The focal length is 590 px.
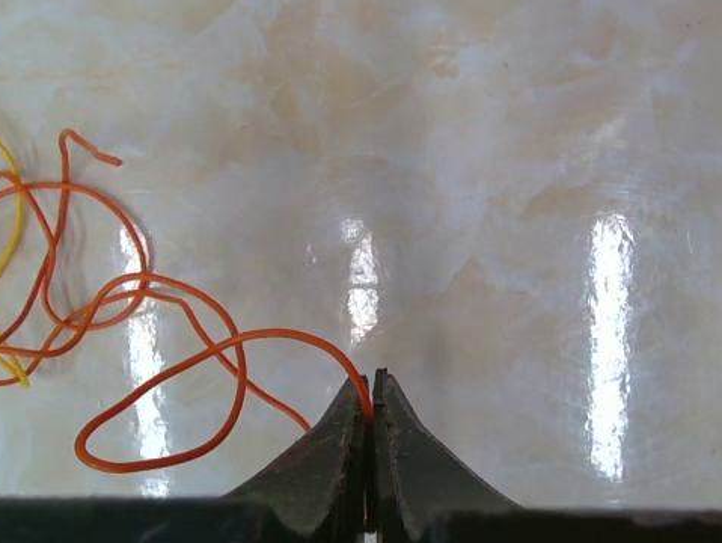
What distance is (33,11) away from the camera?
0.19m

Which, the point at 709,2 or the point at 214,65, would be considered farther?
the point at 214,65

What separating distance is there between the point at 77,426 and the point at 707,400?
194mm

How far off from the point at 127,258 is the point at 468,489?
5.66 inches

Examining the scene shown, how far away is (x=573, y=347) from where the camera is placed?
0.17 meters

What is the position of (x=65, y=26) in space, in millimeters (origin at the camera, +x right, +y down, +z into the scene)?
(-89, -74, 186)

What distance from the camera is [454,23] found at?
0.17m

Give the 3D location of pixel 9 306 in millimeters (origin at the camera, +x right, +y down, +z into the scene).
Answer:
(-114, 12, 195)

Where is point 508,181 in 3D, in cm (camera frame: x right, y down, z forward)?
(4.1, -2.5, 16.5)

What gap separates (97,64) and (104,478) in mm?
131

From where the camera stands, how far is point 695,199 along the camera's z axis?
15.7 centimetres

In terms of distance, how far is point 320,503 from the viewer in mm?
72

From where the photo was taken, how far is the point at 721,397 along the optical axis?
0.519 feet

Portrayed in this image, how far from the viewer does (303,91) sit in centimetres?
17.4

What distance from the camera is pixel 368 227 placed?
17.3 centimetres

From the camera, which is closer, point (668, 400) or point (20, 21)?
point (668, 400)

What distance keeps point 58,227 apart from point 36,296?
24 millimetres

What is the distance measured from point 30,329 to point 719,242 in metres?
0.21

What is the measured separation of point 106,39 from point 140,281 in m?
0.07

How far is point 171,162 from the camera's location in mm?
182

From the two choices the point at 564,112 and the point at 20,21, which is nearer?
the point at 564,112
